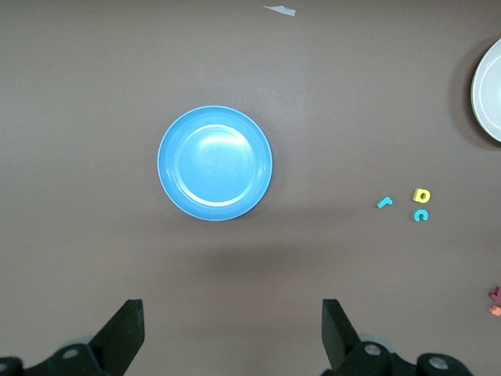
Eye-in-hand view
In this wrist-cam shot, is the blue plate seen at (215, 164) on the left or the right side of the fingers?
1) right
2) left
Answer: 2
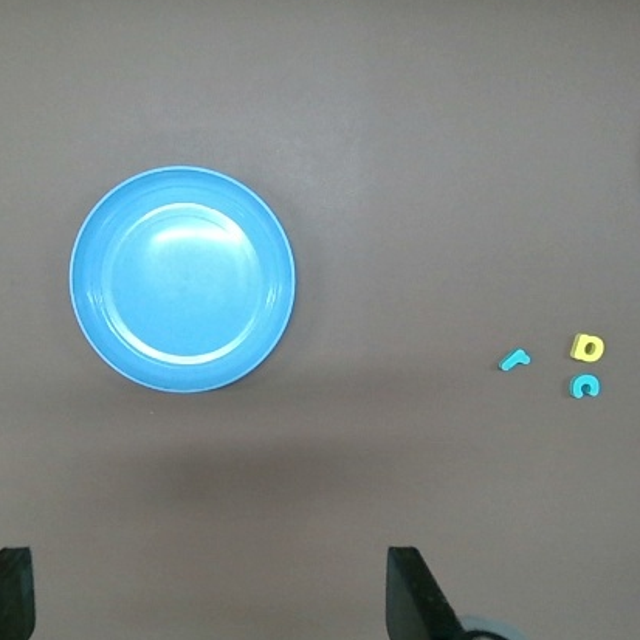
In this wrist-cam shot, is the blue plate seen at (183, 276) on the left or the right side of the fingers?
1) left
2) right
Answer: 1
